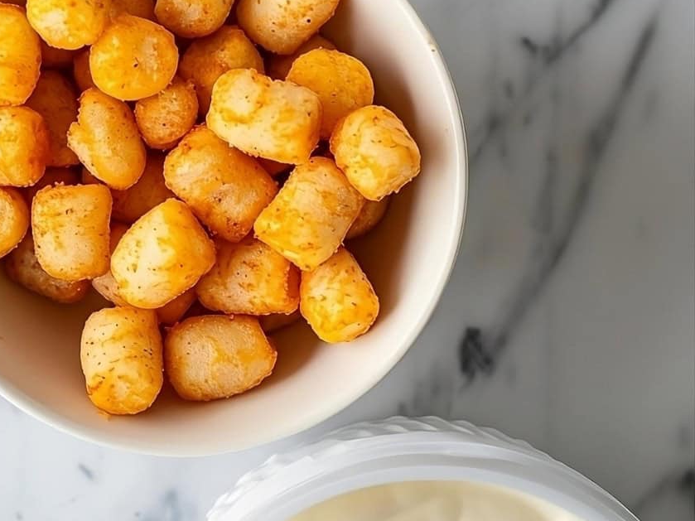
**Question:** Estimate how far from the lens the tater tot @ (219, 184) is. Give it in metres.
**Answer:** 0.517

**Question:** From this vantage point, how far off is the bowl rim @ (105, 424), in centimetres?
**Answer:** 51.7

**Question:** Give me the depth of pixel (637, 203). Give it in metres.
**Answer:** 0.598

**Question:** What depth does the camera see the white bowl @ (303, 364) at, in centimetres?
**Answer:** 53.3

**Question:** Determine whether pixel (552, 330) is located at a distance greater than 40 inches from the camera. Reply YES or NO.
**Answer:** NO

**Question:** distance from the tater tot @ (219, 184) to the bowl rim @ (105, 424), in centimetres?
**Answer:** 6.9

